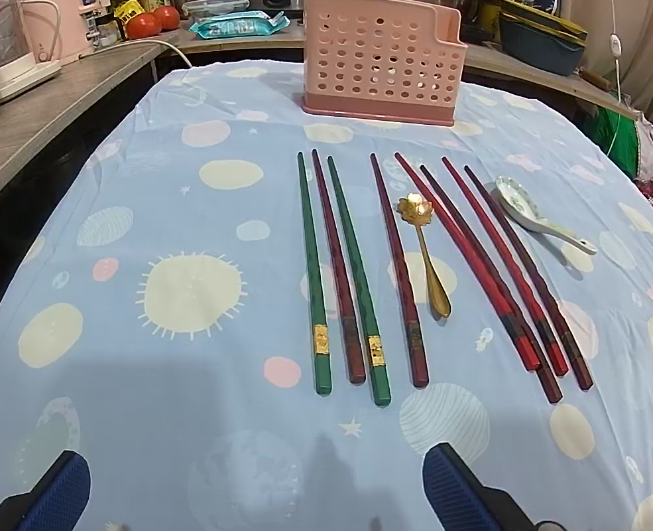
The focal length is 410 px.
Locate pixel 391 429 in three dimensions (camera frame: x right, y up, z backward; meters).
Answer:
(0.033, -0.077, -0.184)

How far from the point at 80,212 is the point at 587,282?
0.42 metres

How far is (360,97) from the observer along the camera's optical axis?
1.458ft

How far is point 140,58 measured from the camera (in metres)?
0.55

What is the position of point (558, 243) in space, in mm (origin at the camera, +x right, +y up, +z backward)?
(202, 26, -313)

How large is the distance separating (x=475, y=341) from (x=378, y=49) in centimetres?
33.1

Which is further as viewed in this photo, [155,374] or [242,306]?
[242,306]

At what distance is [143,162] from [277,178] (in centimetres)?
13.2

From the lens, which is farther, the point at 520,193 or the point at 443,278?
the point at 520,193

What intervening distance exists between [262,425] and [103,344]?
105 mm

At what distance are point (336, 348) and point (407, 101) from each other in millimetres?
346

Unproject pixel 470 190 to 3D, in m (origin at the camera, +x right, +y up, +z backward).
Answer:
(0.132, 0.071, -0.353)

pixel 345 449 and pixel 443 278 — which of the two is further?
pixel 443 278

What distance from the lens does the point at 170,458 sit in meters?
0.16

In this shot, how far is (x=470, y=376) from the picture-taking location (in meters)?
0.21

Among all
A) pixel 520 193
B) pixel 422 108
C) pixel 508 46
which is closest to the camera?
pixel 520 193

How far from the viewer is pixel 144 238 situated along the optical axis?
0.27 metres

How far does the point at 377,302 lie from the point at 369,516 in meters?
0.13

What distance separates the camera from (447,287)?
10.24 inches

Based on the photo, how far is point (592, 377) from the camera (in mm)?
216

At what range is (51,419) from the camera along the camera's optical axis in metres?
0.17

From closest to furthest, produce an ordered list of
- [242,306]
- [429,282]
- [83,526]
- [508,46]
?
1. [83,526]
2. [242,306]
3. [429,282]
4. [508,46]

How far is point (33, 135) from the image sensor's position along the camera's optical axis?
32.9cm
